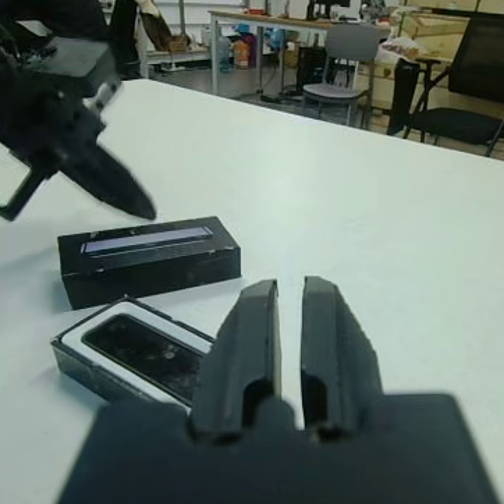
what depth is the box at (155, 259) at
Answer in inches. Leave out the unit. 10.6
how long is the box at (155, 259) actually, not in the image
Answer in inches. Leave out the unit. 4.4
